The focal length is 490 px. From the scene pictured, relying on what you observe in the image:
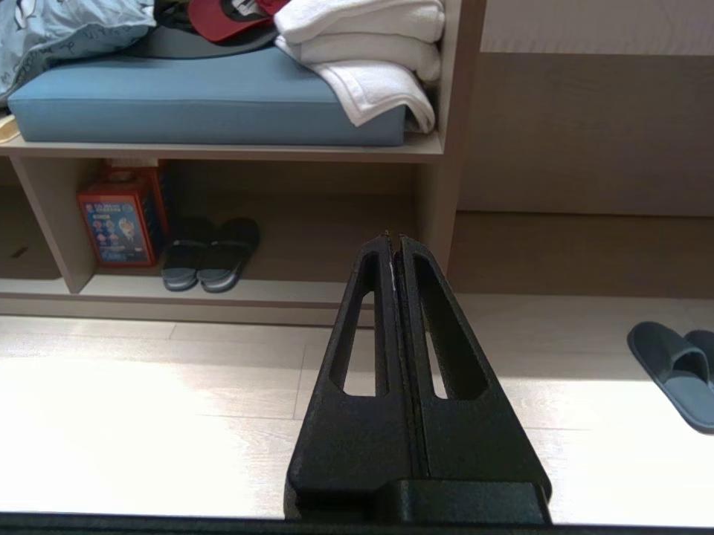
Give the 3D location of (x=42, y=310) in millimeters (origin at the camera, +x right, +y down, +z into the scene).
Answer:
(-745, 101, 1131)

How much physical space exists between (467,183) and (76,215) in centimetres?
104.6

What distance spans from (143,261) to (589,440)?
1040 mm

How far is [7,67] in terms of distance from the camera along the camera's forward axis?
942 millimetres

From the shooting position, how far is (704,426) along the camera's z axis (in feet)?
2.97

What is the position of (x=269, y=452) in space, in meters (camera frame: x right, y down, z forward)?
(-0.158, 0.334, 0.867)

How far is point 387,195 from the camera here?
145.5 centimetres

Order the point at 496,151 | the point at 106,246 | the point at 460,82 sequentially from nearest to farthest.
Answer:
the point at 460,82 < the point at 106,246 < the point at 496,151

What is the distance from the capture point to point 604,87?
4.284 feet

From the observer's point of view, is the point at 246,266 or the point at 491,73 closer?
the point at 246,266

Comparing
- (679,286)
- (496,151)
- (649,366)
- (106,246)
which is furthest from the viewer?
(496,151)

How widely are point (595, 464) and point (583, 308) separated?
1.403 ft

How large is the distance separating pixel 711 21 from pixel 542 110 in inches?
24.12

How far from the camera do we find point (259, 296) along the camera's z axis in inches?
43.27

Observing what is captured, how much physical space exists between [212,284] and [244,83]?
1.471ft

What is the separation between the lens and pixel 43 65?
0.95 m

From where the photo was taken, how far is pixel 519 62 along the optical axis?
1240 millimetres

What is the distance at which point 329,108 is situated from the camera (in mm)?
859

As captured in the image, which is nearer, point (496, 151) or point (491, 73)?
point (491, 73)

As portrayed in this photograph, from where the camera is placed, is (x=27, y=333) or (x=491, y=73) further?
(x=491, y=73)

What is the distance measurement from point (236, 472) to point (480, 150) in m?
1.07

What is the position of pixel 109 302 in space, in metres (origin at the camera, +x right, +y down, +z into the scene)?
(-0.571, 0.080, 1.108)

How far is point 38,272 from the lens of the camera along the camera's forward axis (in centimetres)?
114.9
